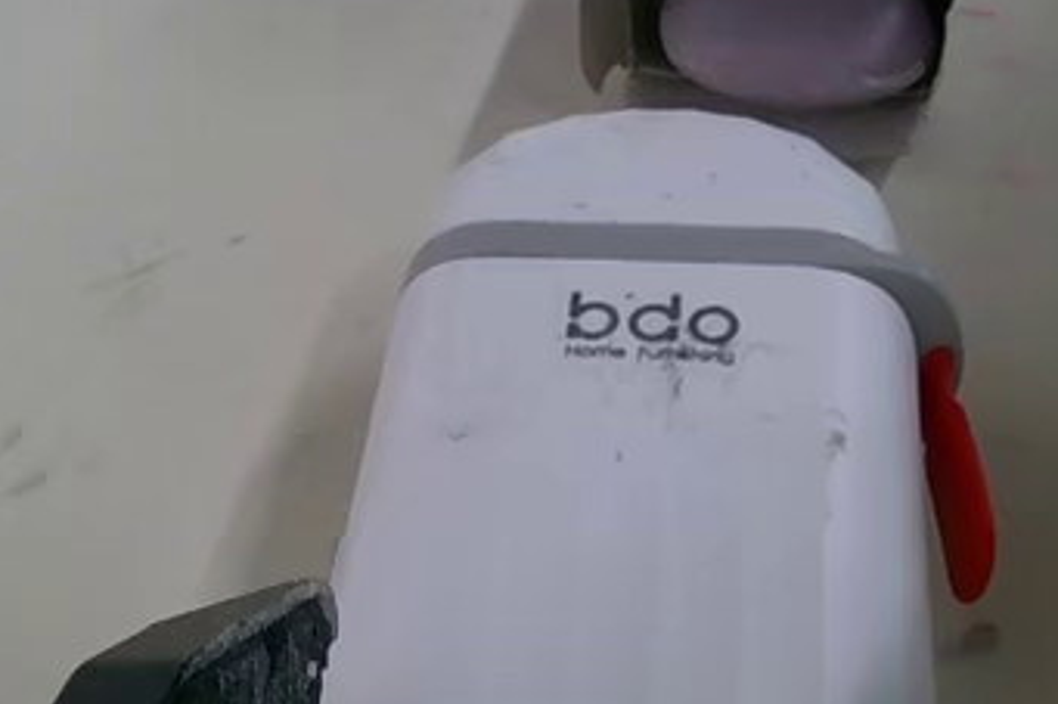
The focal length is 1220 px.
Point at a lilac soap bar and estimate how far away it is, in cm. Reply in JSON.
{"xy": [764, 38], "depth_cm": 21.1}
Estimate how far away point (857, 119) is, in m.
0.215
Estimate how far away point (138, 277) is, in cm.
20.5
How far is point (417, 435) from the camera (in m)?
0.135
